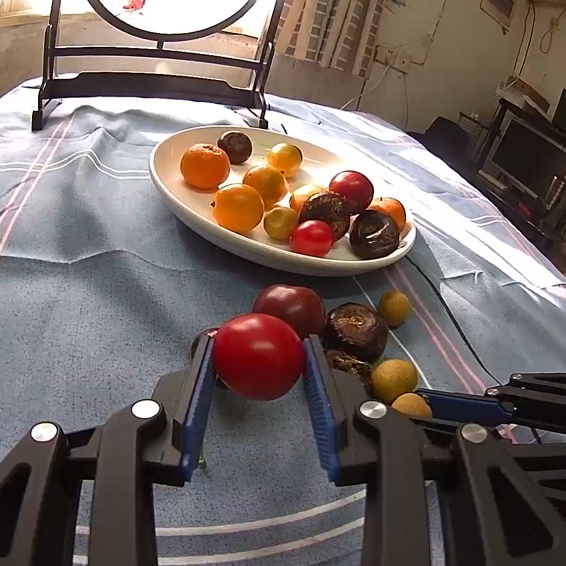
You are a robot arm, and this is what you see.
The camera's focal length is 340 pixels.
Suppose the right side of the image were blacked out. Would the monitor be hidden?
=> Yes.
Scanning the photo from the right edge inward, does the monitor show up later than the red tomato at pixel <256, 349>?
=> No.
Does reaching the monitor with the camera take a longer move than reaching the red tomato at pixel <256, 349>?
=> Yes.
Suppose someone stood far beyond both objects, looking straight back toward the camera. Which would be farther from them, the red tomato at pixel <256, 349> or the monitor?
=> The red tomato.
